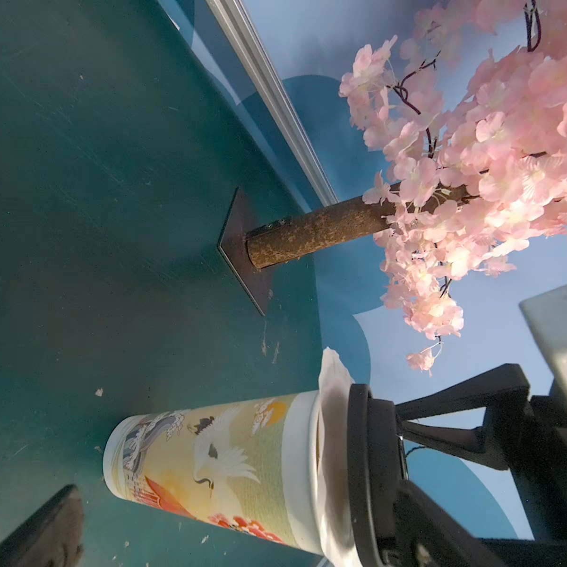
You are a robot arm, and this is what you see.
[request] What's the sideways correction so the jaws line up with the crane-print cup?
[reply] 1.1 centimetres to the left
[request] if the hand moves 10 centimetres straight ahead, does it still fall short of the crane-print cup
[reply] No
